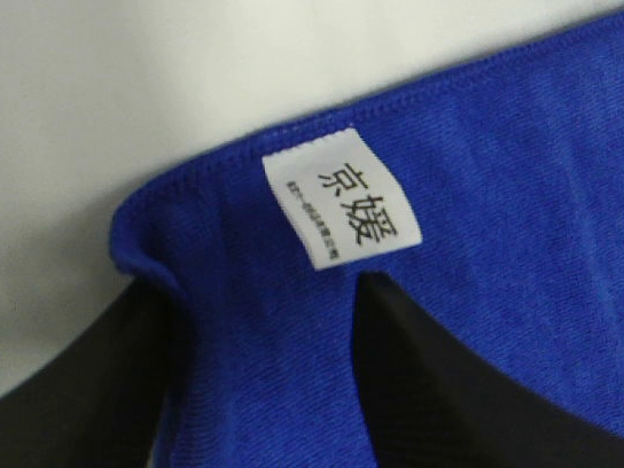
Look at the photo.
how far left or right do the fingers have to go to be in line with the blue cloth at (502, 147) right: 2.6 inches
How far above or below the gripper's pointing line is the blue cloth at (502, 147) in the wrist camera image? up: 0.9 inches
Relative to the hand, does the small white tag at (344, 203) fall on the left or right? right
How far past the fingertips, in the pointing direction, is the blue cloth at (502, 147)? 1.7 inches
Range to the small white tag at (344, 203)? 5.1 inches
